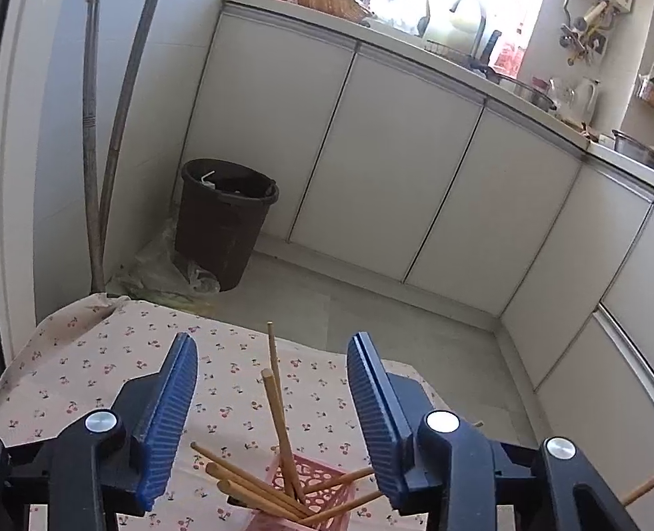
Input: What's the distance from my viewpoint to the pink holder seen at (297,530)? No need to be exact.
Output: Approximately 0.27m.
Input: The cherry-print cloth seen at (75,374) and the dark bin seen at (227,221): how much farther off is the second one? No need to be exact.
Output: Approximately 0.55m.
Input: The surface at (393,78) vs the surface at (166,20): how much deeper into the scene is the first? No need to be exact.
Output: Approximately 0.35m.
